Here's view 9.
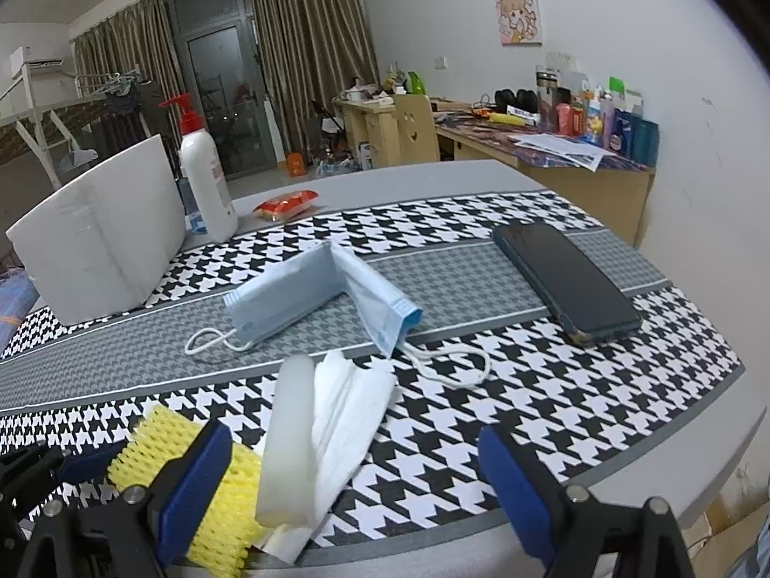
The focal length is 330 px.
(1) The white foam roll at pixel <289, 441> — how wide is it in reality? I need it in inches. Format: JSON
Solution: {"answer_in": 1.0}
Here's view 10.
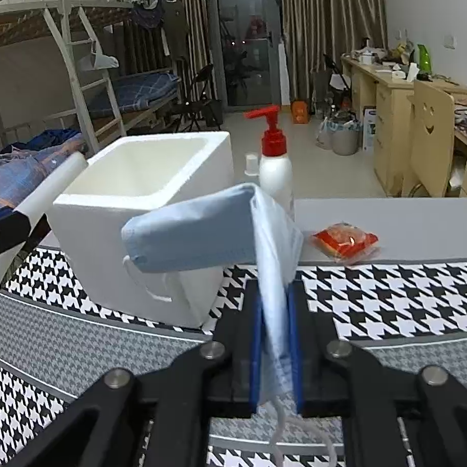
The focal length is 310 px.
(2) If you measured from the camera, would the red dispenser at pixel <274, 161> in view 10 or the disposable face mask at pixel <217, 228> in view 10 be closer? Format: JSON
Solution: {"answer": "disposable face mask"}
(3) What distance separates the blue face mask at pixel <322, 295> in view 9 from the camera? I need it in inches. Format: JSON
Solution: {"answer_in": 9.9}
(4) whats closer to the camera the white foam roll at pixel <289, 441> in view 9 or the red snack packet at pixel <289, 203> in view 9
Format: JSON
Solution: {"answer": "white foam roll"}
